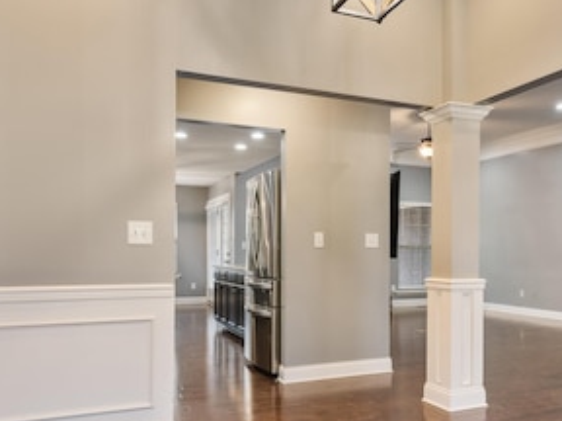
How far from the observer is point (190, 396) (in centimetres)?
412

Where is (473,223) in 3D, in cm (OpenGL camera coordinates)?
(138, -9, -368)

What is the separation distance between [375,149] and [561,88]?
2.90 metres

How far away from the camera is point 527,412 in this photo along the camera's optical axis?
3400mm

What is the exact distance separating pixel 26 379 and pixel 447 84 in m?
3.13

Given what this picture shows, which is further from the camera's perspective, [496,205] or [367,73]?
[496,205]

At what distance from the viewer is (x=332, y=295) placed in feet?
15.3

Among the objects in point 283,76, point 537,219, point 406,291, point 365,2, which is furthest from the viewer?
point 406,291

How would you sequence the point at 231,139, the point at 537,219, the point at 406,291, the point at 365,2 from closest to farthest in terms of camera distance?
1. the point at 365,2
2. the point at 231,139
3. the point at 537,219
4. the point at 406,291

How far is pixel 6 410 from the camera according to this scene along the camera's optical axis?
9.26 feet

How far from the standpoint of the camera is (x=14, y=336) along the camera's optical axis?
2.86m

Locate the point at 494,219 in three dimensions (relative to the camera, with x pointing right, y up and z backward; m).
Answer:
(3.91, -0.16, -9.32)

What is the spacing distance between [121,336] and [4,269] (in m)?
0.65

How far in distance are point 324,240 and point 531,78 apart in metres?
2.20

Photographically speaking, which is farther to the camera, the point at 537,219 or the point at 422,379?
the point at 537,219

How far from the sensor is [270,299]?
471cm

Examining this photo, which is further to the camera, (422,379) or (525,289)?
(525,289)

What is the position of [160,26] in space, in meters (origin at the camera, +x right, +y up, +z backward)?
(-0.64, 1.02, -3.20)

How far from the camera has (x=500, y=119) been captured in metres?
7.73

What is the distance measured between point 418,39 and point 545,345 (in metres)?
4.03

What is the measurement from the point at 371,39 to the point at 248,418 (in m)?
2.65

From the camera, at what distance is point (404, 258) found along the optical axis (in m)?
10.2

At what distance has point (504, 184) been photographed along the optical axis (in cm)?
914
